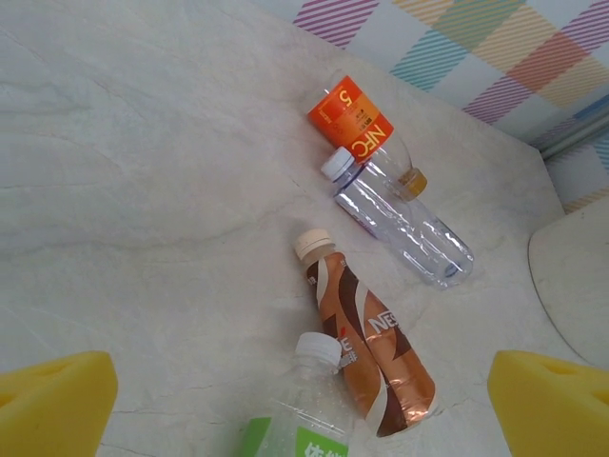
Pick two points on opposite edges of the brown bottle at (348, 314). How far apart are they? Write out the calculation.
Real size ≈ 16.1 cm
Edges: (302, 235), (413, 425)
Size in pixels = √((413 - 302)² + (425 - 235)²) = 220 px
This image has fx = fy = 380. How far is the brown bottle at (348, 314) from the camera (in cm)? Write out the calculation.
Distance from the camera = focal length · real size / size in pixels = 380 · 16.1 / 220 = 27.8 cm
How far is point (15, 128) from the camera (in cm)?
25.6
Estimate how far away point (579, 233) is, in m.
0.49
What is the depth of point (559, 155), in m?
0.75
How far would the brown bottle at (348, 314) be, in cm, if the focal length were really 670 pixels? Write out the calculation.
Distance from the camera = focal length · real size / size in pixels = 670 · 16.1 / 220 = 49.0 cm
